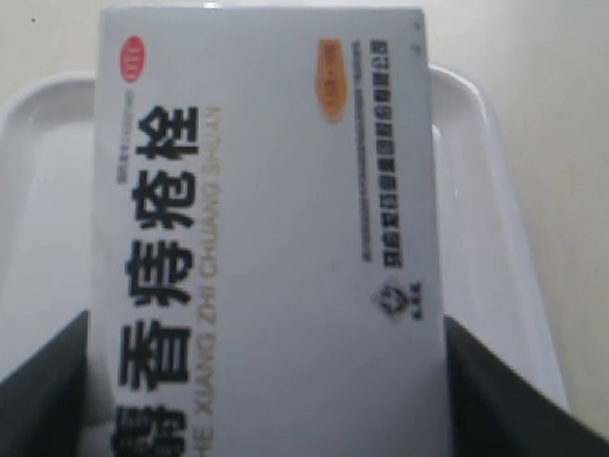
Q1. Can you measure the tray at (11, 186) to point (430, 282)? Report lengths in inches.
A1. 7.9 inches

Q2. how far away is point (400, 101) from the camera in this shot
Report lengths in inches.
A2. 4.1 inches

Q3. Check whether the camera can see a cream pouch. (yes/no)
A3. no

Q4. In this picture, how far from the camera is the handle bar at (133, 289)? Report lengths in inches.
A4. no handle bar in this image

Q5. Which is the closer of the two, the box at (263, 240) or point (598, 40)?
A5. the box at (263, 240)

